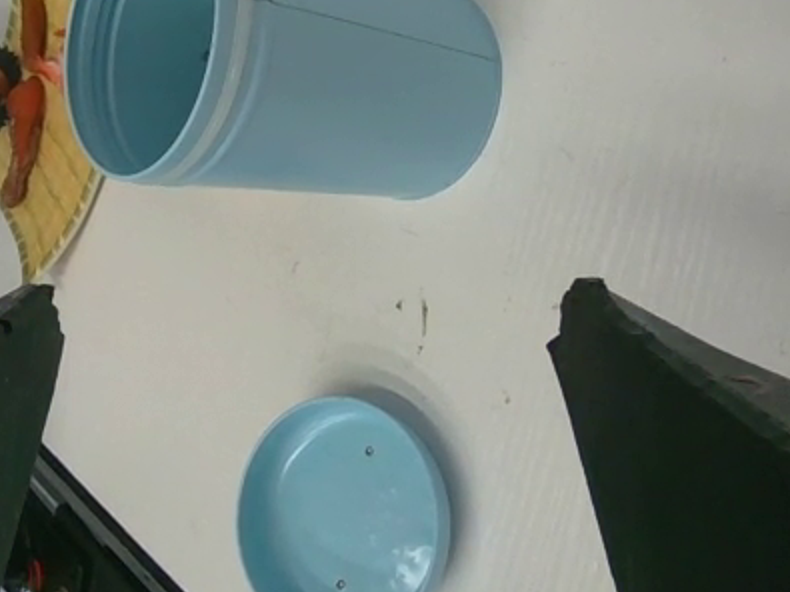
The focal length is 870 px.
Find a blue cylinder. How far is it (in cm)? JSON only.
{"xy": [285, 69], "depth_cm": 29.3}
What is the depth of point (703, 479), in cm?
9.4
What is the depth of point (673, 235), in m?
0.318
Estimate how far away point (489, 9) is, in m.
0.384
